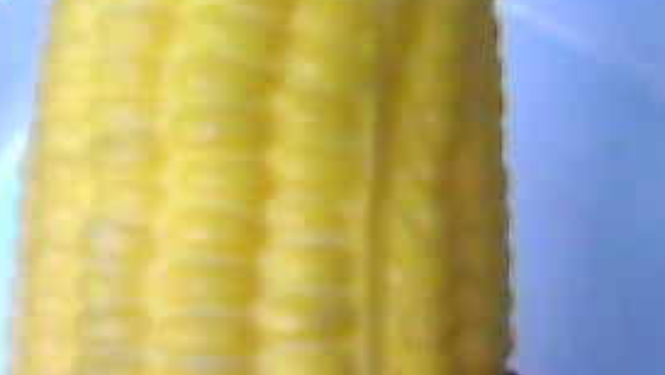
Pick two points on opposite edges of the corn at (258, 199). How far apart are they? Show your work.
True size ≈ 4.1 cm
Edge pixels: (25, 199), (503, 199)
Apparent size = 503 - 25 = 478 px
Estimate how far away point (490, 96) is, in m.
0.104
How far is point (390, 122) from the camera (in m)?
0.095
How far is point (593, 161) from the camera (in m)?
0.185
